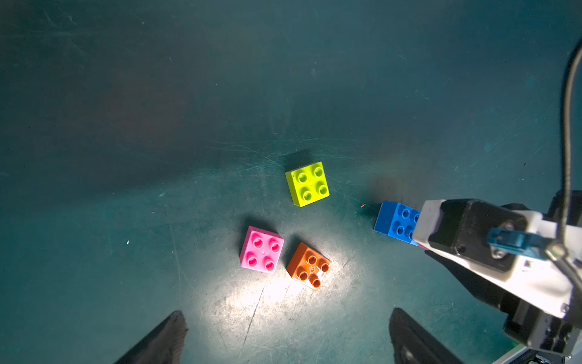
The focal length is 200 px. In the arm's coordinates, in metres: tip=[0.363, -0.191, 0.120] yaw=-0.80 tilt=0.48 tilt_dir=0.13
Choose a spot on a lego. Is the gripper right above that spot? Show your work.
Lego: pixel (263, 243)
Spot straight below the gripper: (259, 242)
Offset right in the picture ≈ 0.004 m
Offset up in the picture ≈ -0.002 m
Picture right, in the arm's axes = (cos(yaw), sin(yaw)) = (cos(-0.80), sin(-0.80)) = (0.697, -0.717)
Picture up, in the arm's axes = (-sin(yaw), cos(yaw)) = (0.717, 0.697)
Move = offset right * picture right + offset up * picture up = 0.004 * (0.697, -0.717) + (-0.002) * (0.717, 0.697) = (0.001, -0.004) m
Goal = tip + move = (0.363, -0.191) + (0.001, -0.004) = (0.364, -0.195) m
Length of the move = sqrt(0.001^2 + (-0.004)^2) = 0.004 m
Lined up (within 0.02 m)? 0.004 < 0.02, so yes
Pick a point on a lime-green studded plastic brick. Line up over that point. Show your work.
Lime-green studded plastic brick: pixel (306, 180)
Spot straight below the gripper: (259, 242)
Offset right in the picture ≈ 0.041 m
Offset up in the picture ≈ 0.049 m
Picture right, in the arm's axes = (cos(yaw), sin(yaw)) = (cos(-0.80), sin(-0.80)) = (0.697, -0.717)
Picture up, in the arm's axes = (-sin(yaw), cos(yaw)) = (0.717, 0.697)
Move = offset right * picture right + offset up * picture up = 0.041 * (0.697, -0.717) + 0.049 * (0.717, 0.697) = (0.064, 0.005) m
Goal = tip + move = (0.363, -0.191) + (0.064, 0.005) = (0.427, -0.186) m
Length of the move = sqrt(0.064^2 + 0.005^2) = 0.064 m
Lined up to begin with (within 0.02 m)? 0.064 >= 0.02, so no
